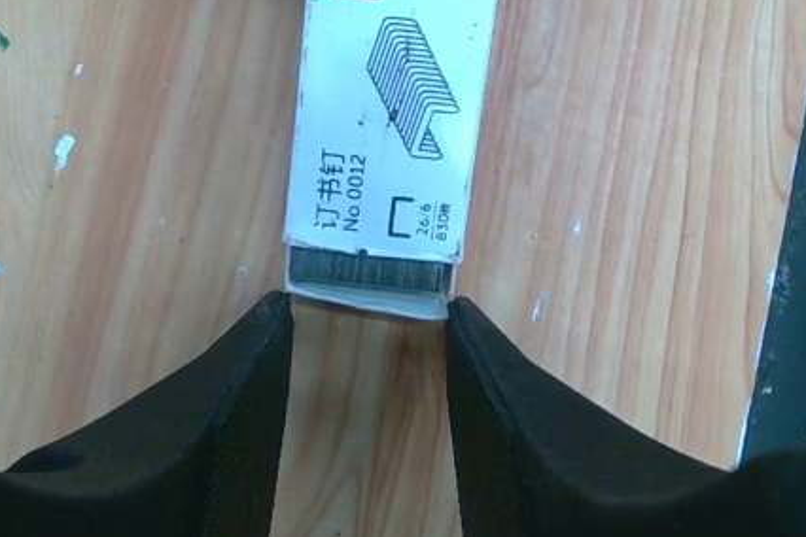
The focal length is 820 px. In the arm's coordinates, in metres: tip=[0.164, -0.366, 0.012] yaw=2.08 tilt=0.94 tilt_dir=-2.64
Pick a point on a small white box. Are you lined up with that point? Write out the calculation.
Small white box: pixel (398, 38)
Spot straight below the gripper: (366, 310)
Error right in the picture ≈ 0.004 m
Error up in the picture ≈ 0.045 m
Picture right, in the arm's axes = (cos(yaw), sin(yaw)) = (cos(2.08), sin(2.08)) = (-0.487, 0.873)
Picture up, in the arm's axes = (-sin(yaw), cos(yaw)) = (-0.873, -0.487)
Move = error right · picture right + error up · picture up = 0.004 · (-0.487, 0.873) + 0.045 · (-0.873, -0.487) = (-0.041, -0.018) m
New position = tip + move = (0.164, -0.366) + (-0.041, -0.018) = (0.123, -0.384) m
Length of the move = √((-0.041)² + (-0.018)²) = 0.045 m
Lined up (within 0.02 m)? 0.045 ≥ 0.02, so no
